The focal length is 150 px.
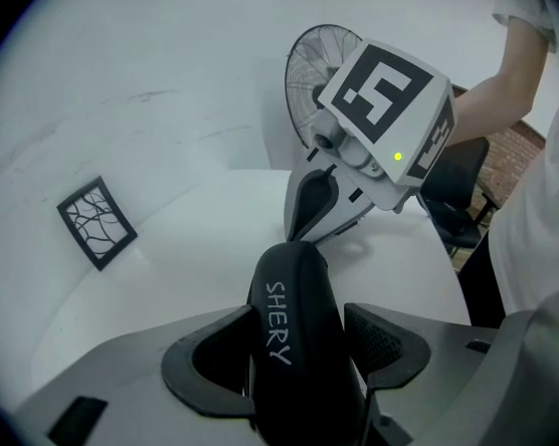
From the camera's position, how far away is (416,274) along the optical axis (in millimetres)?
138

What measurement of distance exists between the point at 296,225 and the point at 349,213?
65 millimetres

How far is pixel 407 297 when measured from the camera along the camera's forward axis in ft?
0.393

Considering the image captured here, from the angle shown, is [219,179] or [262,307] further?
[219,179]

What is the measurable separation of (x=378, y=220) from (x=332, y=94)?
0.215 m

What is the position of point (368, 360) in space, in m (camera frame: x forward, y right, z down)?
(0.063, 0.053, 0.085)

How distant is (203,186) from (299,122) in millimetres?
509

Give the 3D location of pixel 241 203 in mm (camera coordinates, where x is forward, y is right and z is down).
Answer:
(326, -82, -43)

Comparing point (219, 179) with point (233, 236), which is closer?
point (233, 236)

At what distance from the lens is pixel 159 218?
1.048 feet

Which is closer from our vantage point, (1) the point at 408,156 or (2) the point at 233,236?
(1) the point at 408,156

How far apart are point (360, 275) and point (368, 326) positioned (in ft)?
0.311

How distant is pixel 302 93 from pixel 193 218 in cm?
72.6

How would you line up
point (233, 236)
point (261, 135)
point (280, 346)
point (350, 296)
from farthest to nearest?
1. point (261, 135)
2. point (233, 236)
3. point (350, 296)
4. point (280, 346)

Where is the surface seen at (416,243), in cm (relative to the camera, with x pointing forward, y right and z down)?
(17.8, 20.8, 2.9)

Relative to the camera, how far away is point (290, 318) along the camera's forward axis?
93mm

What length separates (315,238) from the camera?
0.154 m

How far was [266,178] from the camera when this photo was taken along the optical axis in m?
0.432

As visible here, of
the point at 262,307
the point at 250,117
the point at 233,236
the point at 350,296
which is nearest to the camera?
the point at 262,307

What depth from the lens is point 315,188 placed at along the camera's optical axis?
16.7 cm

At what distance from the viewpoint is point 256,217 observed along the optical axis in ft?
0.910

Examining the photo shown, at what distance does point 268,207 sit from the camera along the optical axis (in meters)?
0.301

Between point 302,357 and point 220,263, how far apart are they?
0.523 feet
